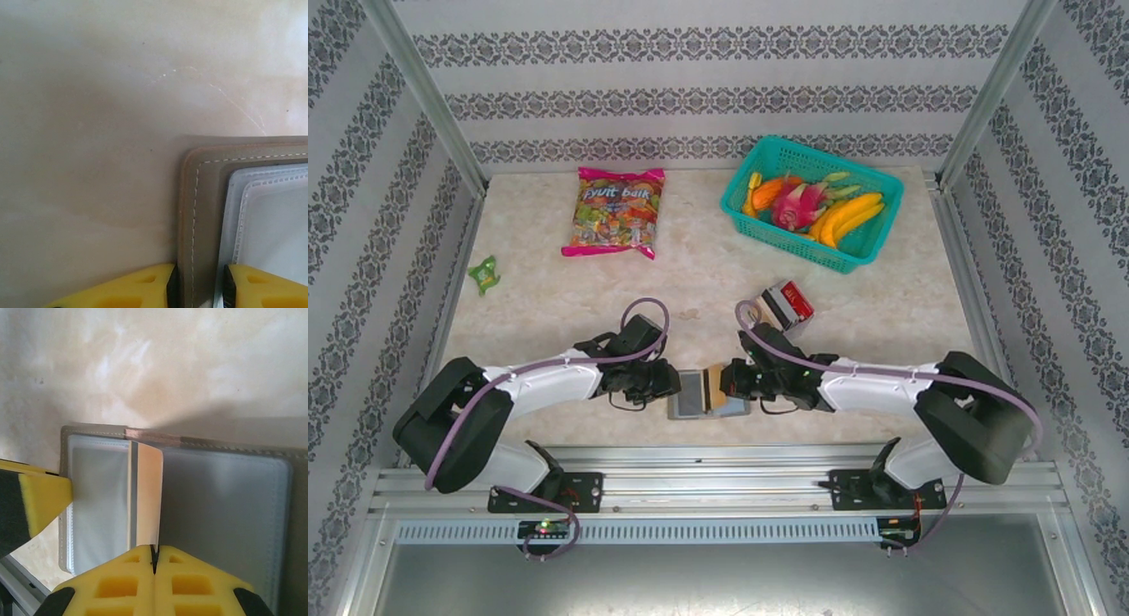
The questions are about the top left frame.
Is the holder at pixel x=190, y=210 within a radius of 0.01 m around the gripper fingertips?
No.
